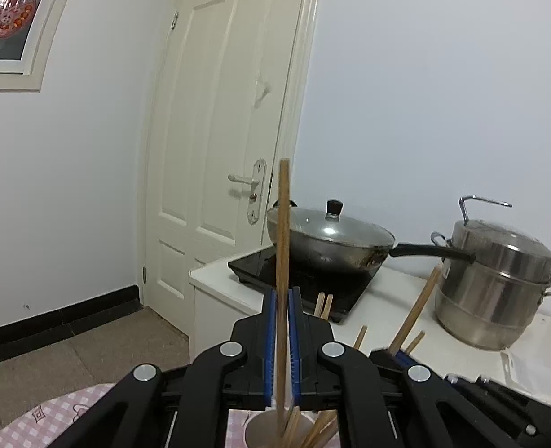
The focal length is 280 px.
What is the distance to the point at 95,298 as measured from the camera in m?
1.36

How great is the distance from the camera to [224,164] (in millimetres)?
1115

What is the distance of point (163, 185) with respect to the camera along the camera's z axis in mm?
1350

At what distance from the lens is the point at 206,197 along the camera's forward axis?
1.20 meters

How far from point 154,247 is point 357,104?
125.5cm

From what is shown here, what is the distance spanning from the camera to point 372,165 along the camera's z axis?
811mm

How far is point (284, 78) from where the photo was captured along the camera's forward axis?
918mm

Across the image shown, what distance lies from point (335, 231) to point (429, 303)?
0.31 metres

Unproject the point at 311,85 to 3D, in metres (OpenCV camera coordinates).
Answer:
(0.123, -0.480, 0.872)

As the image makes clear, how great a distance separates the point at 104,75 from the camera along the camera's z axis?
108.4 cm

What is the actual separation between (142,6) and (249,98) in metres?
0.98

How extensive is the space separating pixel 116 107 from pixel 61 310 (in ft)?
3.79

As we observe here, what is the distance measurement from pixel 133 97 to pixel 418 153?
55.50 inches

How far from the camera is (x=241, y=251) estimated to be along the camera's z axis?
1.13m

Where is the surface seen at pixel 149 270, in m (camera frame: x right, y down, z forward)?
(-0.752, 0.274, 1.529)

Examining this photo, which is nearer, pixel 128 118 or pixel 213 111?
pixel 213 111

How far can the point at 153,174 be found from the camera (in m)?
1.39

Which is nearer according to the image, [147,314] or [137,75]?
[137,75]

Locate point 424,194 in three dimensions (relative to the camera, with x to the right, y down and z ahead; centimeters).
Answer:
(44.0, -8.7, 73.7)

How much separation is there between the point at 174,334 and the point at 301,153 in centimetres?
119.0

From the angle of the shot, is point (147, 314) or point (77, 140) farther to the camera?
point (147, 314)

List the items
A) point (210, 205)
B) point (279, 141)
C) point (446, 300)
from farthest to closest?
point (210, 205), point (279, 141), point (446, 300)

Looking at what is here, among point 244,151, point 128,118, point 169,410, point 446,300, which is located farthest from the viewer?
point 128,118
